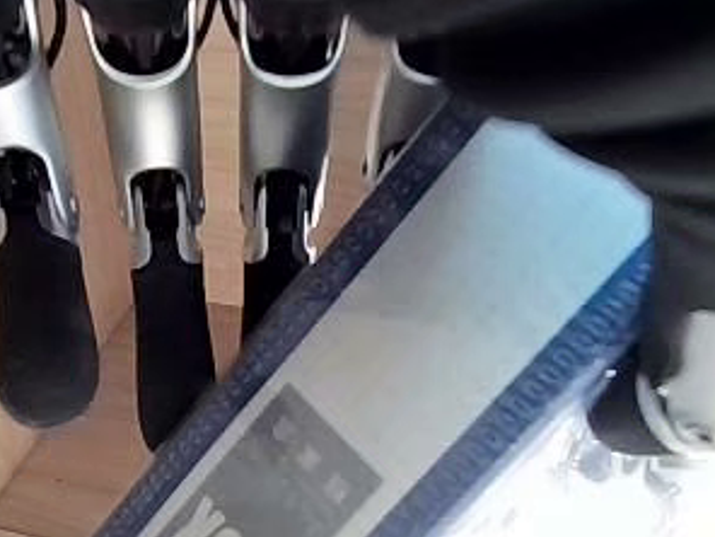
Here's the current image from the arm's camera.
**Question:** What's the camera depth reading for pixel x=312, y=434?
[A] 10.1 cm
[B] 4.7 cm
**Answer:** A

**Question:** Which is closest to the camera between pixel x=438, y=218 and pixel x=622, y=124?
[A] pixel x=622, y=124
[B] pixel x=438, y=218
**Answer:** A

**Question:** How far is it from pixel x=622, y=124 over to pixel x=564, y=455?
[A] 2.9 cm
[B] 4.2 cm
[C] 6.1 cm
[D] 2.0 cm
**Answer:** C

